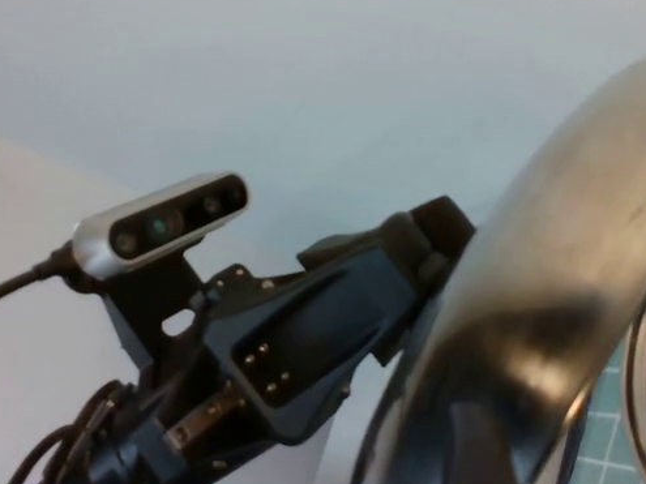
Tell me the distance from the viewpoint to the spot at (491, 445). 10.1cm
Quick sanity check: the spot at (179, 478) more than 20cm out from the camera? Yes or no? Yes
camera to the spot at (260, 142) longer than camera to the spot at (135, 279)? Yes or no? Yes
What depth would a depth sensor at the camera report for the spot at (517, 103)? 75.5cm
What is the direct line distance between the spot at (179, 478) and the spot at (517, 103)? 56.7cm
Please report the distance between the lens and the spot at (29, 312). 87.4cm
